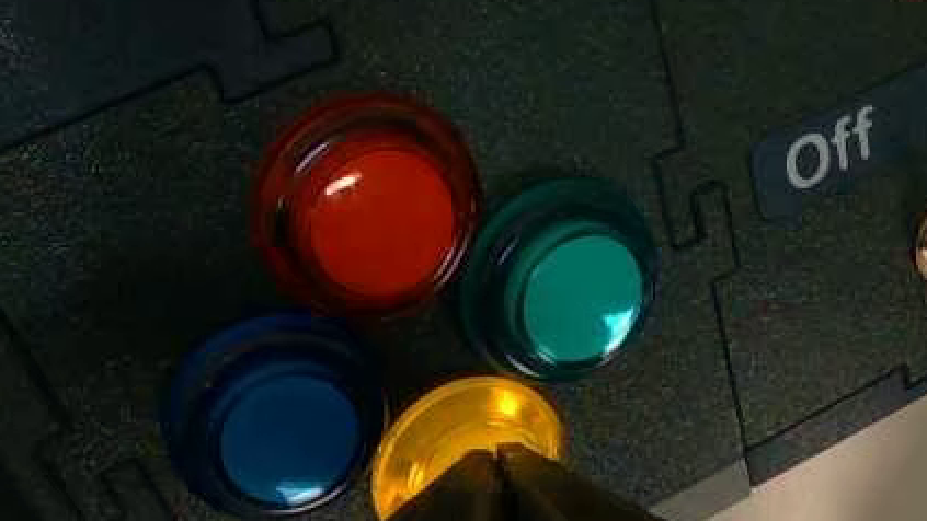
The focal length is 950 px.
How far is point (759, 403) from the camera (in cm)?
17.0
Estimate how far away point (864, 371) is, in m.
0.177
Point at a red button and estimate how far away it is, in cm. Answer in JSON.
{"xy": [362, 215], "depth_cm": 12.3}
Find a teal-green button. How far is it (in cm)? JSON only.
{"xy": [564, 283], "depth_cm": 13.7}
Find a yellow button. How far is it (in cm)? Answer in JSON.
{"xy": [454, 430], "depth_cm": 14.4}
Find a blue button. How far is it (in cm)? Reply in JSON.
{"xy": [277, 419], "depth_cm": 13.0}
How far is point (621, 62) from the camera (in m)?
0.138
